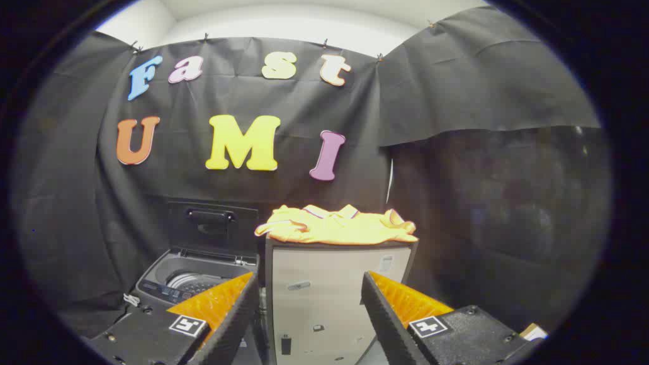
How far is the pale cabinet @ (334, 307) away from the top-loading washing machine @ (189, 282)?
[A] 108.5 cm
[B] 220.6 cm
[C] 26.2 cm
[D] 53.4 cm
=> [D]
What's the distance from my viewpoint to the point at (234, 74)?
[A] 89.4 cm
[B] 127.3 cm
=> [A]
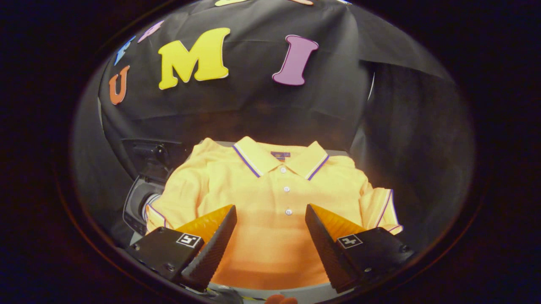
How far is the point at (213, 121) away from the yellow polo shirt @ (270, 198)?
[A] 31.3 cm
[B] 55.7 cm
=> [B]
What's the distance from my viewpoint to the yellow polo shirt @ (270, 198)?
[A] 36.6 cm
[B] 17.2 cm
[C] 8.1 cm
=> [B]
